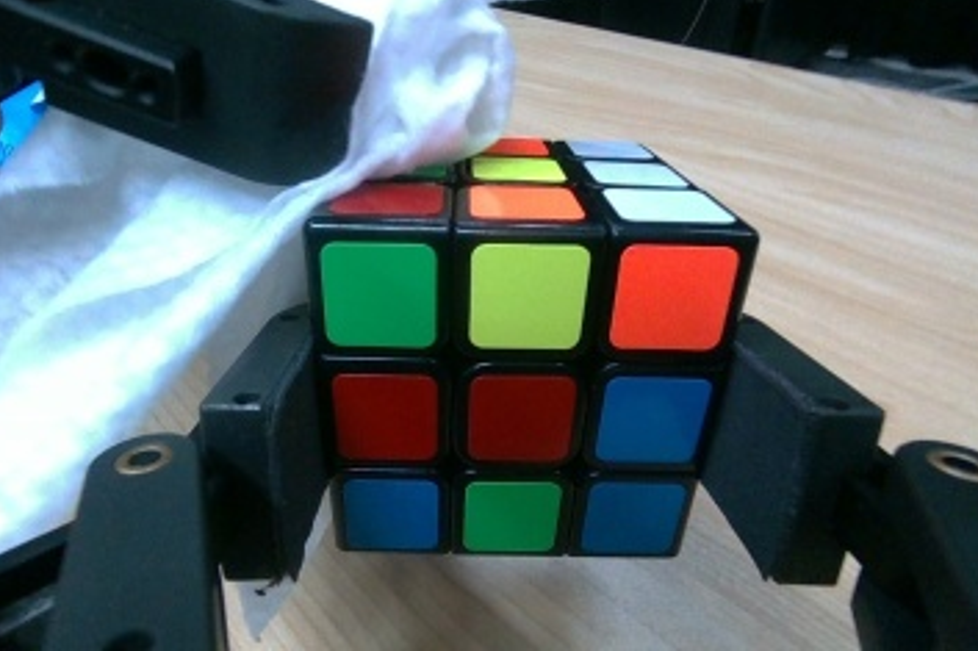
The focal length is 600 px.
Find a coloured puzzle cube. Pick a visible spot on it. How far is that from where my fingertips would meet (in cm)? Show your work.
Where the fingertips would meet: pixel (495, 364), depth ≈ 11.2 cm
Coloured puzzle cube: pixel (533, 270), depth ≈ 7.9 cm
Ahead = object depth − fingertip depth = 7.9 − 11.2 = -3.3 cm
Right of the fingertips ≈ 0.2 cm
Down from the fingertips ≈ -1.5 cm
Distance = √(ahead² + right² + down²) = √((-3.3)² + 0.2² + (-1.5)²) = 3.6 cm
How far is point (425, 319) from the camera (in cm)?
8.2
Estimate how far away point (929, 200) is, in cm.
26.6
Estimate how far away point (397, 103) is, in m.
0.105
